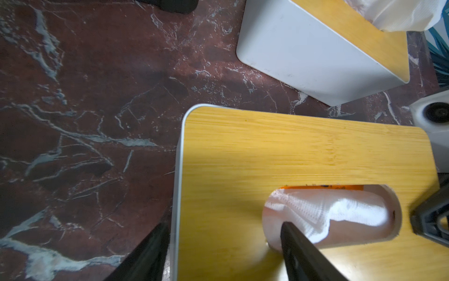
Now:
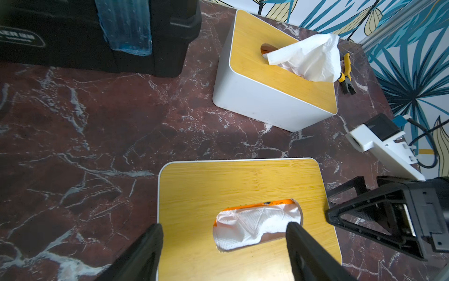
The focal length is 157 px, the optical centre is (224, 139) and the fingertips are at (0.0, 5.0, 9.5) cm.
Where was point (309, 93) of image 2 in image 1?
[377, 47]
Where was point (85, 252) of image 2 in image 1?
[64, 240]
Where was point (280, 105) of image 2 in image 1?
[334, 61]
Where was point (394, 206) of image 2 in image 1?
out of view
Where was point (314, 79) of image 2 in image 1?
[390, 27]
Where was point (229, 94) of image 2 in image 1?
[265, 39]
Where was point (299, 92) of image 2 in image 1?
[366, 43]
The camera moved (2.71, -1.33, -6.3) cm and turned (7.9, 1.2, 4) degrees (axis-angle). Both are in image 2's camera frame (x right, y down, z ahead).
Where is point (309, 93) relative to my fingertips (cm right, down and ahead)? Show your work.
Match in image 1: (377, 47)
Lens distortion: small
Without the rotation = (377, 47) rotated by (-7.9, -1.2, -4) degrees = (355, 66)
Disparity in x = 355 - 309 = 46 px
Pixels from centre = 355 - 224 = 131 px
Depth = (focal length · move right - pixels from centre · move ahead) / disparity = (157 · 2.71 - 131 · (-6.3)) / 46 = (425.47 - (-825.3)) / 46 = 1250.77 / 46 = 27.2 cm
Right of the camera ≈ 14.7 cm
Down from the camera ≈ -7.5 cm
Offset = (right, down, depth) - fingertips = (14.7, -7.5, 27.2) - (0.0, 5.0, 9.5) = (14.7, -12.5, 17.7) cm
Would the fingertips close on that exact spot? no
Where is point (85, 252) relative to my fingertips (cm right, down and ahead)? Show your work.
Match in image 1: (64, 240)
Lens distortion: small
Without the rotation = (64, 240) rotated by (-7.9, -1.2, -4) degrees = (47, 290)
Disparity in x = 47 - 85 = -38 px
Pixels from centre = 47 - 224 = -177 px
Depth = (focal length · move right - pixels from centre · move ahead) / disparity = (157 · 2.71 - (-177) · (-6.3)) / (-38) = (425.47 - 1115.1) / (-38) = -689.63 / (-38) = 18.1 cm
Right of the camera ≈ -16.0 cm
Down from the camera ≈ 12.1 cm
Offset = (right, down, depth) - fingertips = (-16.0, 12.1, 18.1) - (0.0, 5.0, 9.5) = (-16.0, 7.1, 8.6) cm
Would the fingertips close on that exact spot? no
